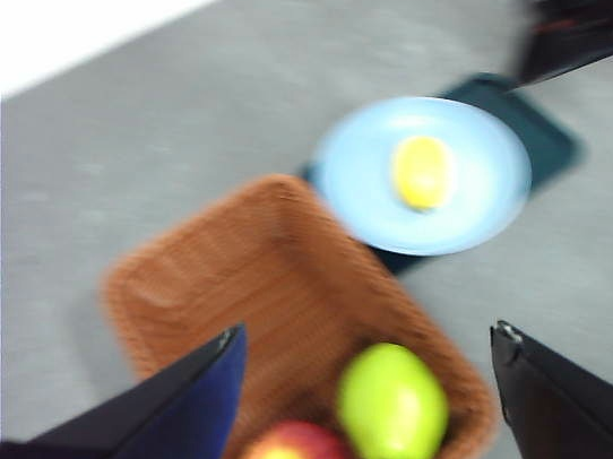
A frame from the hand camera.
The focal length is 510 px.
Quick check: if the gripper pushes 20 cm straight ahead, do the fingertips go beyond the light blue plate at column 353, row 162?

no

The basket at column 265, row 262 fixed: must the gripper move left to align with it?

yes

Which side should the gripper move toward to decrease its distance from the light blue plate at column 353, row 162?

left

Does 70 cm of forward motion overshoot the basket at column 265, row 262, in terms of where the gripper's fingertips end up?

yes

